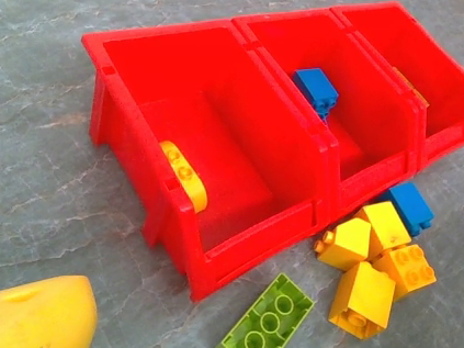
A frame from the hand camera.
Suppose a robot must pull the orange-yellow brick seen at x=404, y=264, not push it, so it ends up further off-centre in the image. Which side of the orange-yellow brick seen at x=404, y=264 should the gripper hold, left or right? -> Right.
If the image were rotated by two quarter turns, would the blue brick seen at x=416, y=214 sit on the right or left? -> Left.
